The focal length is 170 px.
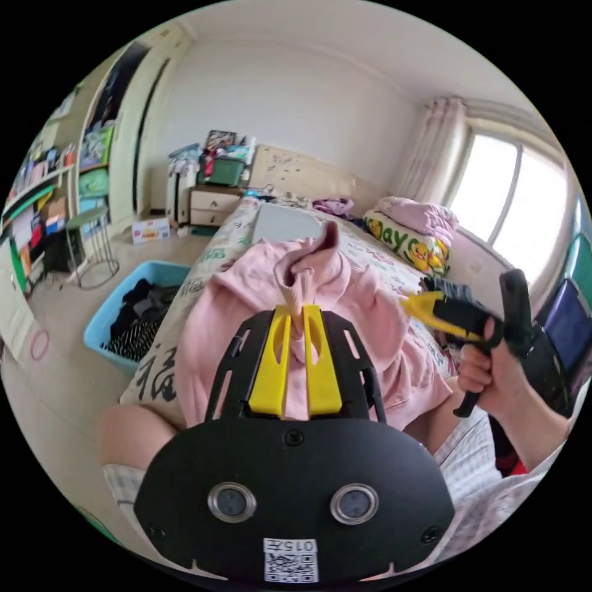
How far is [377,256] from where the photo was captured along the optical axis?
3.483 ft

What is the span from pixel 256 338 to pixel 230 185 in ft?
7.06

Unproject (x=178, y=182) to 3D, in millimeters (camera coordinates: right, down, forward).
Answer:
(-1241, -1248, 1283)

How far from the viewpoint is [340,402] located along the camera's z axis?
61 mm

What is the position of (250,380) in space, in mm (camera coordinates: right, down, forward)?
(-21, 34, 70)

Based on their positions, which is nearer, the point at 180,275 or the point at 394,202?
the point at 180,275

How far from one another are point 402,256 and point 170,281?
1.76m

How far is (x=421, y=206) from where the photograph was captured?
3.624 feet

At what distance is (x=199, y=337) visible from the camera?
0.25 meters

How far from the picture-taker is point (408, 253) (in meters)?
1.29

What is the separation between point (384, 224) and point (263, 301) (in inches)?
66.67

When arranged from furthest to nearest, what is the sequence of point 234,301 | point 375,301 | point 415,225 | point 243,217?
point 415,225 → point 243,217 → point 375,301 → point 234,301

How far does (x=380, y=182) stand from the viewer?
205.8 cm

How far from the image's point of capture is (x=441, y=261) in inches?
49.31

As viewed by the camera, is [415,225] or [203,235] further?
[203,235]

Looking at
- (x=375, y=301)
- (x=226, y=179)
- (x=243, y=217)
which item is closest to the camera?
(x=375, y=301)

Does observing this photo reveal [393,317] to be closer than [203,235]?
Yes

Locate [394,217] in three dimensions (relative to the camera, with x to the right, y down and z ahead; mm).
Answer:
(953, -829, 1420)

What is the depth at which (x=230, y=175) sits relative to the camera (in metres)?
1.51

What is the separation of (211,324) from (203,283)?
0.550 ft

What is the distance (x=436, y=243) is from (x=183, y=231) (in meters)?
2.47

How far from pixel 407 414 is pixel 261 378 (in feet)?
1.24

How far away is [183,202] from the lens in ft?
4.70
